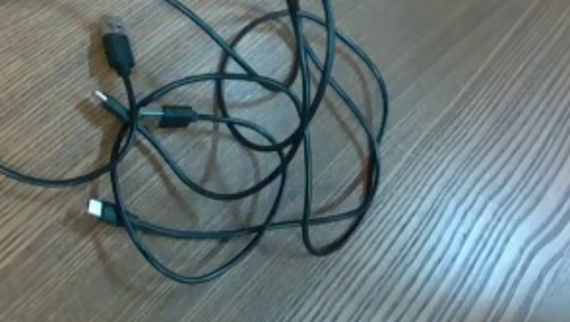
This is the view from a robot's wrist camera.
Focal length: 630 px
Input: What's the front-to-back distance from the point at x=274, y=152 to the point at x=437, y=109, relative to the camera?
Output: 88 mm
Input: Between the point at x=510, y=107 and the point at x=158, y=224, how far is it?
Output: 308 mm
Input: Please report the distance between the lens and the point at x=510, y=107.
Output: 508 mm
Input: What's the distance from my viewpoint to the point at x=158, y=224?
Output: 320 mm
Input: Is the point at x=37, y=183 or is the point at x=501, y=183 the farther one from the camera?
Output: the point at x=501, y=183
